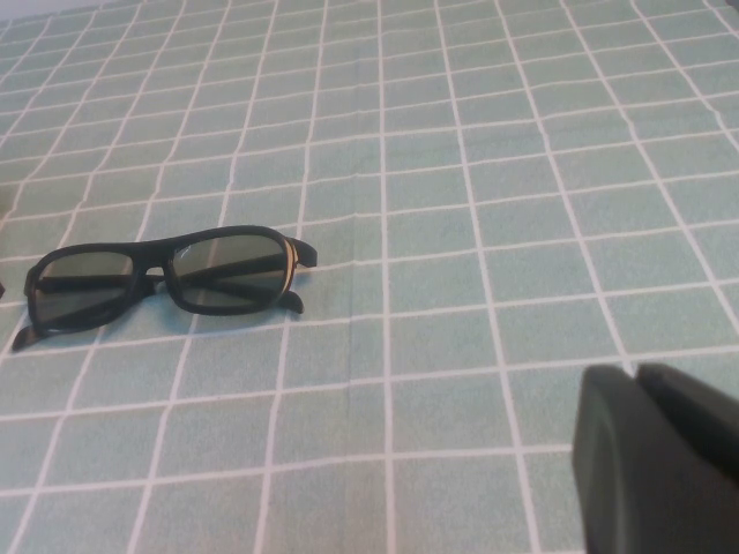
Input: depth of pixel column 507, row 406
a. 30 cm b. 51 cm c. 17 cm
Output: a. 30 cm
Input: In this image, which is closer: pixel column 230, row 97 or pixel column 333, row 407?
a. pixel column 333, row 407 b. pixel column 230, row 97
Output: a. pixel column 333, row 407
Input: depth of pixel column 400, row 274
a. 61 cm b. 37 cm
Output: b. 37 cm
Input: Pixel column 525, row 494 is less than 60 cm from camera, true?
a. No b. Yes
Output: b. Yes
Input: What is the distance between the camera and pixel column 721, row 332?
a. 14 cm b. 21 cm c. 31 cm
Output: c. 31 cm
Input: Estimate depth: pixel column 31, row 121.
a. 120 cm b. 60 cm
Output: b. 60 cm
